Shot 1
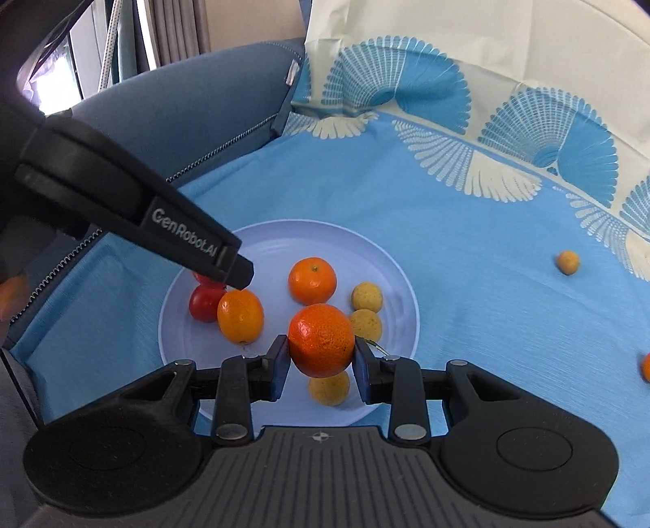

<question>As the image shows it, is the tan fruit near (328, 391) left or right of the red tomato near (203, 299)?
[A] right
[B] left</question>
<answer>A</answer>
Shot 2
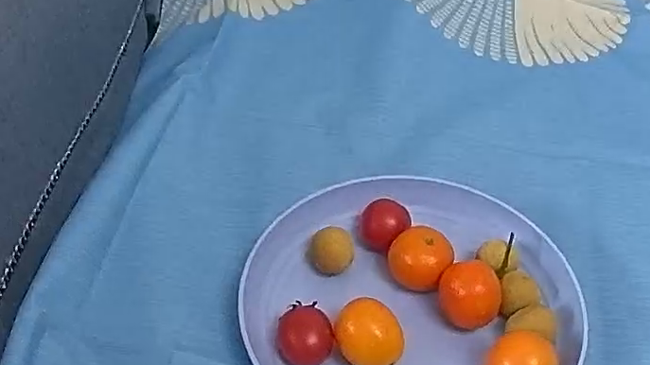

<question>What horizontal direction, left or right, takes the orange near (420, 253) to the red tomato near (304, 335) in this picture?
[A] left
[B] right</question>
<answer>A</answer>
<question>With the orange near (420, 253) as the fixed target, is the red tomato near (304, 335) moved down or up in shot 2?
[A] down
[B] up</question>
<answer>B</answer>
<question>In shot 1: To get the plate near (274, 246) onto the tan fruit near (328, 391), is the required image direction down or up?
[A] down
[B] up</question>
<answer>A</answer>
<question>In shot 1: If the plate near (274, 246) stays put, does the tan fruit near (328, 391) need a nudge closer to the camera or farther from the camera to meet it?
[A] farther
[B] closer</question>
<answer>A</answer>
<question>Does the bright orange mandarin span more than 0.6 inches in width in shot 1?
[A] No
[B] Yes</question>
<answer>B</answer>
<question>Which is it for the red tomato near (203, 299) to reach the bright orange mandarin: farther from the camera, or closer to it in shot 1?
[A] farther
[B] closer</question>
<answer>B</answer>
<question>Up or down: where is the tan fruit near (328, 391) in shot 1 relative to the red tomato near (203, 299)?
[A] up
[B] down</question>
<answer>B</answer>
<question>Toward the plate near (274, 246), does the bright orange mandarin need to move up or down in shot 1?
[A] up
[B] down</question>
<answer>A</answer>
